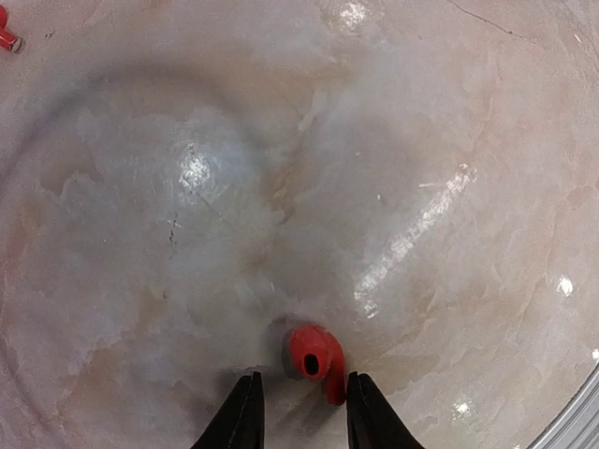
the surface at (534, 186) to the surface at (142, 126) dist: 130 millimetres
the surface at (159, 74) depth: 82 millimetres
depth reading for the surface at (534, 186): 97 millimetres
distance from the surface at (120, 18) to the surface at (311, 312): 109 millimetres
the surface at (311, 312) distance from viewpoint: 95 millimetres
